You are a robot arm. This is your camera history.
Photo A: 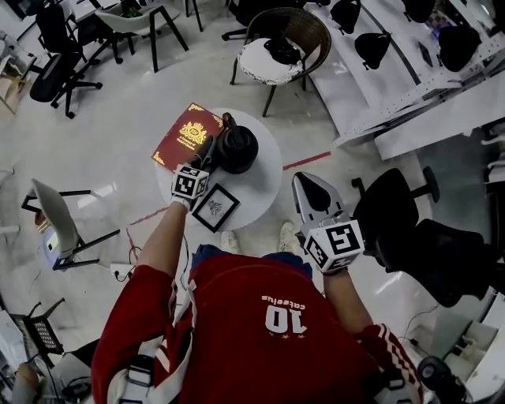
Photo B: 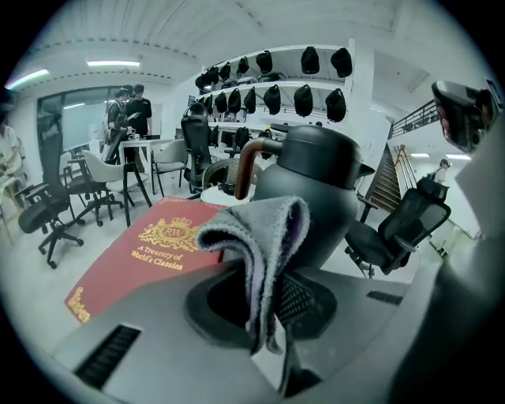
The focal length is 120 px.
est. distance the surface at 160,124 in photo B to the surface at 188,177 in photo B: 12 ft
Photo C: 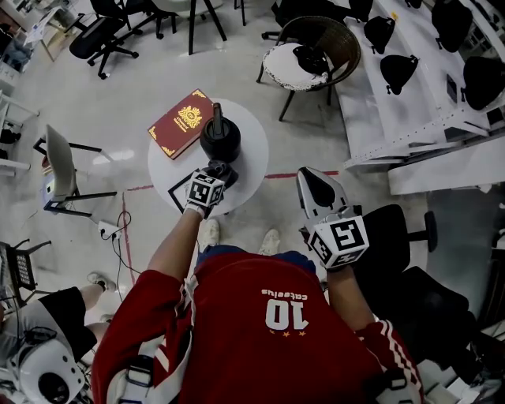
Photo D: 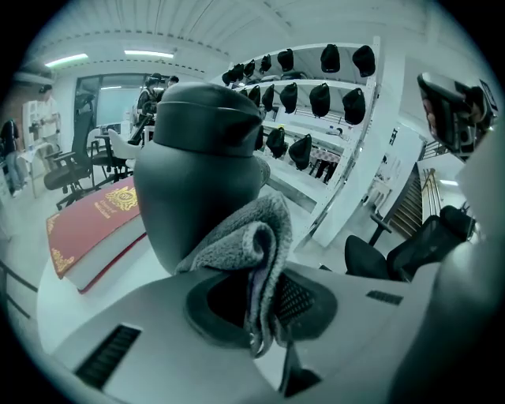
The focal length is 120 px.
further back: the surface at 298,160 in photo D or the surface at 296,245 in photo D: the surface at 296,245 in photo D
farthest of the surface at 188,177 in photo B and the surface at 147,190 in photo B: the surface at 147,190 in photo B
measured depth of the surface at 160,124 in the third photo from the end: 10 ft
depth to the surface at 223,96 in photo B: 4 ft
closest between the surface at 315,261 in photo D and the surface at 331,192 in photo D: the surface at 331,192 in photo D
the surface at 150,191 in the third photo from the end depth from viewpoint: 5 ft
